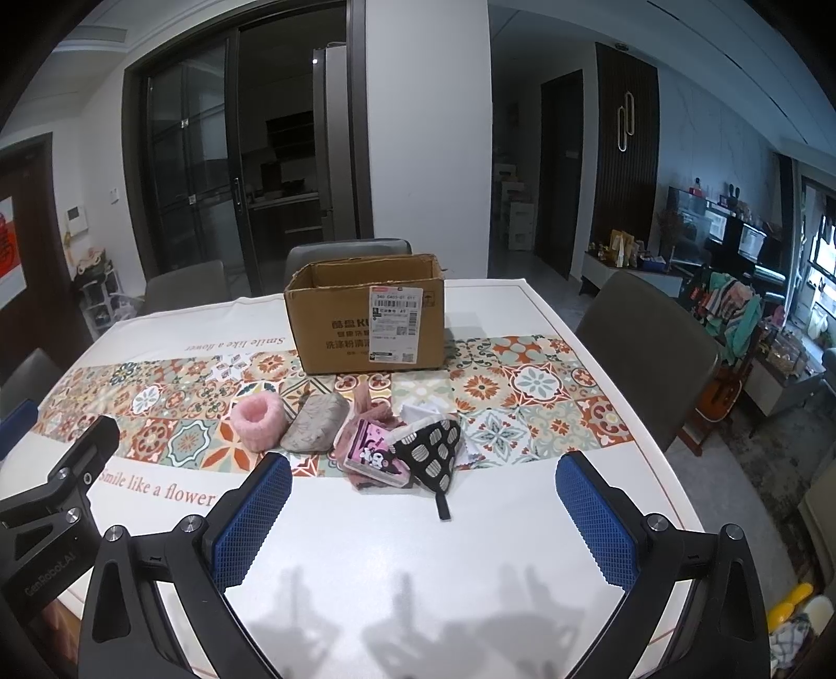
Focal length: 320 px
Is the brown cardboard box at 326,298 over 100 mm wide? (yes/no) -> yes
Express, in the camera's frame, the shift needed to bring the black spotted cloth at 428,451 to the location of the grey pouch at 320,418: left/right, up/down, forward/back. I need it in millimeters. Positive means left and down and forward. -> [134, -19, 70]
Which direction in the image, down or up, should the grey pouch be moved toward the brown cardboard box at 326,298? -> up
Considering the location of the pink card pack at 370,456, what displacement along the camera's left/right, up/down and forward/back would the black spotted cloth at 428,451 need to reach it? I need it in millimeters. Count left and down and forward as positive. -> [60, 8, 5]
